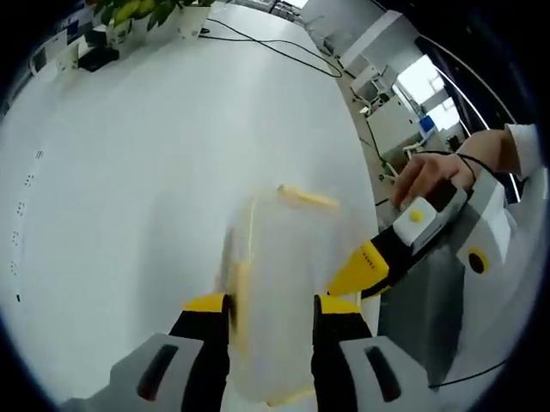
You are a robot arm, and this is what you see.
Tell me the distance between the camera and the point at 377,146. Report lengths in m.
2.071 m
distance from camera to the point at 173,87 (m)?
0.204 m
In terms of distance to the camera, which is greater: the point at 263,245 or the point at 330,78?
the point at 330,78
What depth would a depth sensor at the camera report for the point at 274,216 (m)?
0.213 m
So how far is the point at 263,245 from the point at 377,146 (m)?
2.554 m
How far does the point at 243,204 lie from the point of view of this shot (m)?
0.200 m
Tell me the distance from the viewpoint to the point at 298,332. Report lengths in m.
0.180 m
